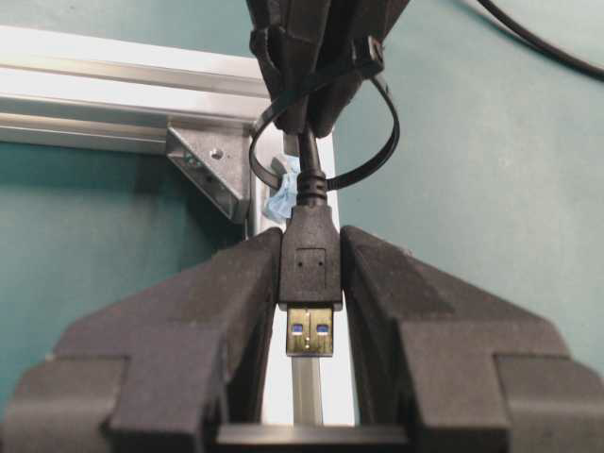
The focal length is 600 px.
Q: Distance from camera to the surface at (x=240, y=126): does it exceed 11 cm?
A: yes
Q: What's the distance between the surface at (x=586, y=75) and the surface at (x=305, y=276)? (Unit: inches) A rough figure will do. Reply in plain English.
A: The surface at (x=586, y=75) and the surface at (x=305, y=276) sit about 9 in from each other.
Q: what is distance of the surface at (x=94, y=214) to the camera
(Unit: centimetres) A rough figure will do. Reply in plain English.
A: In this image, the depth of the surface at (x=94, y=214) is roughly 21 cm.
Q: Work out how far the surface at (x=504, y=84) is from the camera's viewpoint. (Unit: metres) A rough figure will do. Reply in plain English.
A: From the viewpoint of this photo, the surface at (x=504, y=84) is 0.29 m away.
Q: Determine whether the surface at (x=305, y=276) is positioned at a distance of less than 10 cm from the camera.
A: no
